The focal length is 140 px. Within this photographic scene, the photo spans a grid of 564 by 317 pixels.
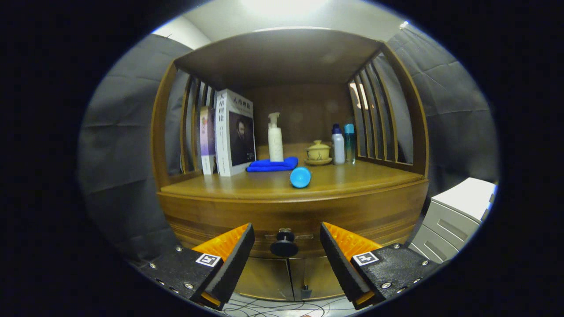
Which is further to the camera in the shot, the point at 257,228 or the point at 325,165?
the point at 325,165

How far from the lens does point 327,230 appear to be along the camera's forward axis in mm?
123

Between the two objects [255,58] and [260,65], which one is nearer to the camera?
[255,58]

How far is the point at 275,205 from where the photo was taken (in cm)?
19.2

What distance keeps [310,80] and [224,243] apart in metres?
0.617

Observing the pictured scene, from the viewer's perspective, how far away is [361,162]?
1.402 feet

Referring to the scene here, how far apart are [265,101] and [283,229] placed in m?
0.533

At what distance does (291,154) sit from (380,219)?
0.415 meters

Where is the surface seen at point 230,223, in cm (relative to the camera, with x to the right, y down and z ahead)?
(-8.8, 10.7, 19.9)

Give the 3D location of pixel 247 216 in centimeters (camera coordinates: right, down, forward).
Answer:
(-5.7, 8.8, 19.6)

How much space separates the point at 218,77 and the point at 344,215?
0.572m

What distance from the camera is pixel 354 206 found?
0.611 ft

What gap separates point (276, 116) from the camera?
0.445 metres

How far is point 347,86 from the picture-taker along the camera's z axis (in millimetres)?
483

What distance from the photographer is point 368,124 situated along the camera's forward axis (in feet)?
1.333

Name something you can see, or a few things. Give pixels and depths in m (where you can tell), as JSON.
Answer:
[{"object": "desk", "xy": [352, 178], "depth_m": 0.250}, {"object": "blue ball", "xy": [300, 177], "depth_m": 0.216}, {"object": "curved brown wooden drawer", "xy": [246, 220]}, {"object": "brown wooden cabinet", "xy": [291, 207], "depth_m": 0.191}, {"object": "bright ceiling light", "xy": [282, 5]}, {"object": "round black drawer knob", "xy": [284, 247]}]

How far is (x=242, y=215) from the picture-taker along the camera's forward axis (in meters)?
0.196

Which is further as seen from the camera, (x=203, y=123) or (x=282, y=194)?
(x=203, y=123)
